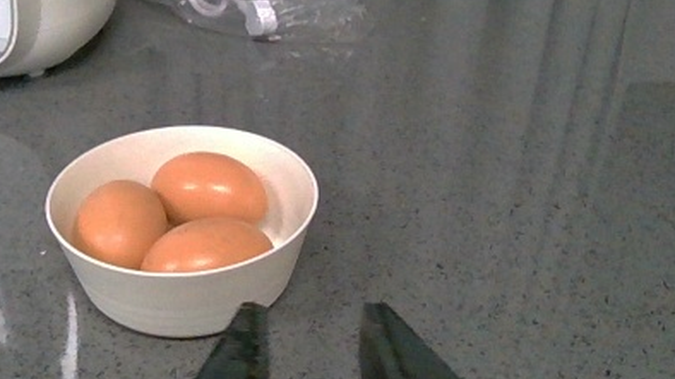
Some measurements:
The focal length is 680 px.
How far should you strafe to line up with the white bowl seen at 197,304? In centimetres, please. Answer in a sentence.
Relative to the jaws, the side-to-side position of the white bowl seen at 197,304 is 2.6 centimetres left.
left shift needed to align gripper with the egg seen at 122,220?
yes
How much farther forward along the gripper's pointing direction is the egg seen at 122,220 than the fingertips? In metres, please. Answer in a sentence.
The fingertips would come level with the egg seen at 122,220 after a forward move of 0.164 metres.
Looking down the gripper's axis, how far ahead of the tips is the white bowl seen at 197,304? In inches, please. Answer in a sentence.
The along-axis distance from the fingertips to the white bowl seen at 197,304 works out to 5.0 inches.
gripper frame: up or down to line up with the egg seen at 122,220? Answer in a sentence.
To aim directly at the egg seen at 122,220, the end effector must shift, in its own frame, down.
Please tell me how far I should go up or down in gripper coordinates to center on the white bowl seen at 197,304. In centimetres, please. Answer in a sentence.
The up/down move of the end effector in its own frame that lines it up with the white bowl seen at 197,304 is 10.8 centimetres down.
